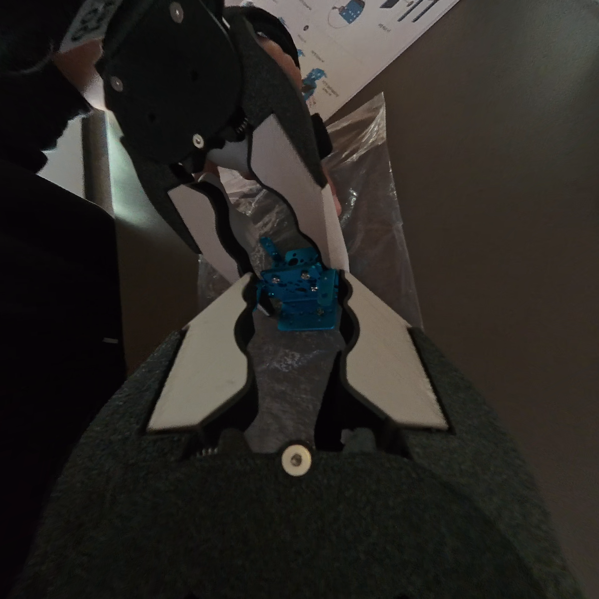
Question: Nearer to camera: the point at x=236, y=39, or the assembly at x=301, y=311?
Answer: The point at x=236, y=39.

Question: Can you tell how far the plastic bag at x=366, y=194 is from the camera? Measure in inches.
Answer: 7 in.

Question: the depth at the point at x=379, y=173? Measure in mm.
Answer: 181 mm.

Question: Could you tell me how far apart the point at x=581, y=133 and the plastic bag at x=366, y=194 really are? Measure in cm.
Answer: 12 cm.

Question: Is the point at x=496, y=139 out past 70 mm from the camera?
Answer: Yes.

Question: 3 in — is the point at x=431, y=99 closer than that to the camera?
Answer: No.

